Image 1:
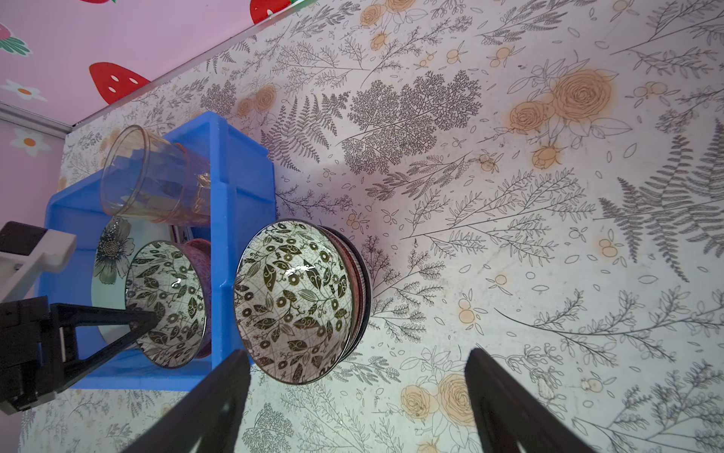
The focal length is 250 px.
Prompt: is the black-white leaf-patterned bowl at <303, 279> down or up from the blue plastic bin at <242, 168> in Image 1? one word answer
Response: Down.

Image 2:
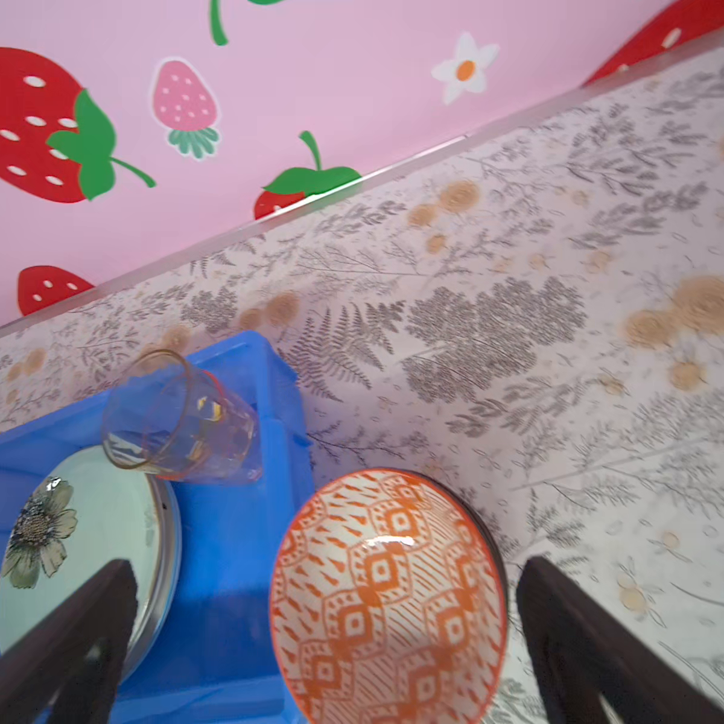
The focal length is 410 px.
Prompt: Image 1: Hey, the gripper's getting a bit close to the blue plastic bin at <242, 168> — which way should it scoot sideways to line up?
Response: Left.

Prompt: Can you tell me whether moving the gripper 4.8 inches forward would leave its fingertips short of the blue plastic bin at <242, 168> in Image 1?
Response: Yes.

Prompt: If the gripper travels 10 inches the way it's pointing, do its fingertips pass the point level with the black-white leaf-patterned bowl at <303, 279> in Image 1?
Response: Yes.

